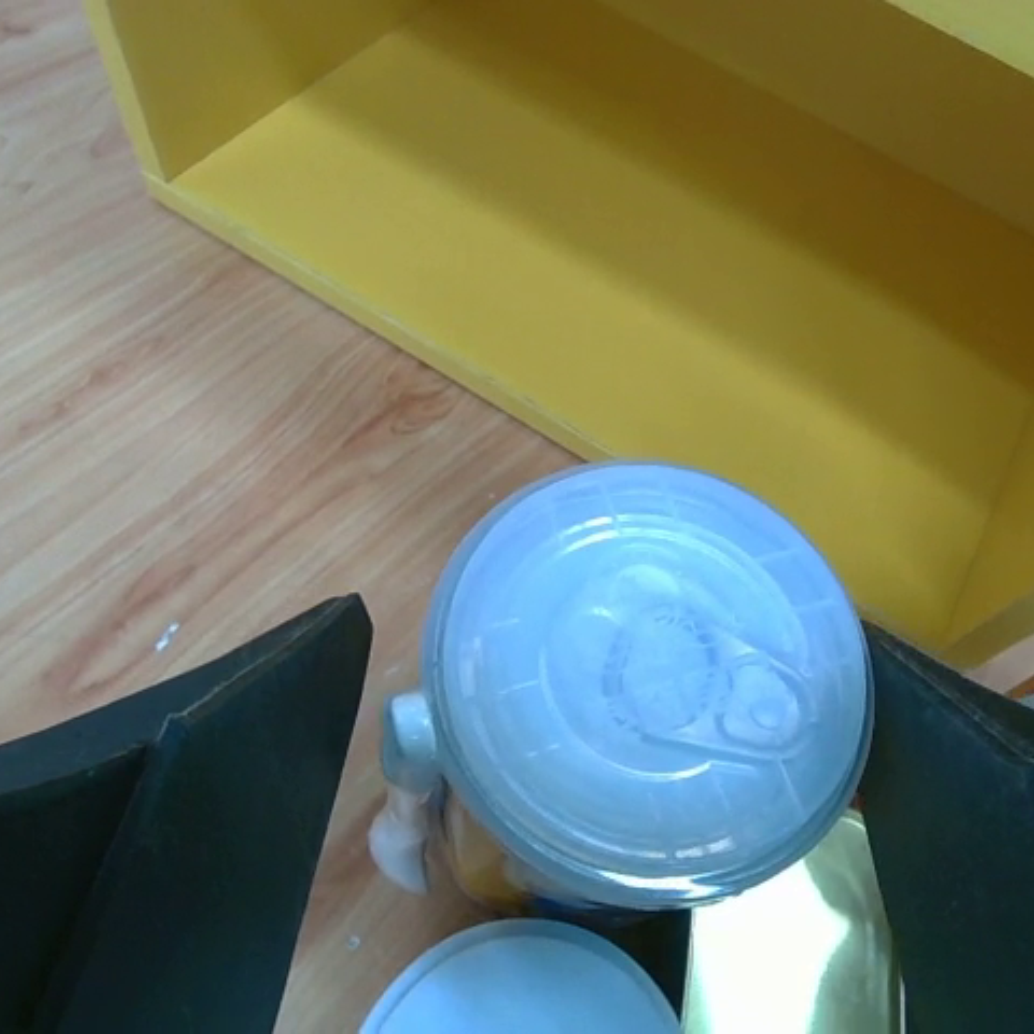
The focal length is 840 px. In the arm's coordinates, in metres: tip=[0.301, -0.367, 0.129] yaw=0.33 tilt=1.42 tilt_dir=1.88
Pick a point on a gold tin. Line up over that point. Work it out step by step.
Gold tin: at (793, 957)
Going straight down, the gripper lands at: (599, 629)
Error right in the image ≈ 0.056 m
Error up in the image ≈ -0.047 m
Image right, in the arm's axes = (cos(yaw), sin(yaw)) = (cos(0.33), sin(0.33)) = (0.946, 0.324)
Image up, in the arm's axes = (-sin(yaw), cos(yaw)) = (-0.324, 0.946)
Move = error right × image right + error up × image up = 0.056 × (0.946, 0.324) + (-0.047) × (-0.324, 0.946) = (0.068, -0.026) m
Target = tip + move = (0.301, -0.367) + (0.068, -0.026) = (0.369, -0.393) m
Length of the move = √(0.068² + (-0.026)²) = 0.073 m
Lined up before moving (within 0.02 m)? 0.073 ≥ 0.02, so no
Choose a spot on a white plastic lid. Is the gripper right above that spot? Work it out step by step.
White plastic lid: at (649, 688)
Going straight down, the gripper lands at: (599, 629)
Error right in the image ≈ 0.003 m
Error up in the image ≈ -0.021 m
Image right, in the arm's axes = (cos(yaw), sin(yaw)) = (cos(0.33), sin(0.33)) = (0.946, 0.324)
Image up, in the arm's axes = (-sin(yaw), cos(yaw)) = (-0.324, 0.946)
Move = error right × image right + error up × image up = 0.003 × (0.946, 0.324) + (-0.021) × (-0.324, 0.946) = (0.010, -0.019) m
Target = tip + move = (0.301, -0.367) + (0.010, -0.019) = (0.311, -0.386) m
Length of the move = √(0.010² + (-0.019)²) = 0.021 m
Lined up (within 0.02 m)? 0.021 ≥ 0.02, so no
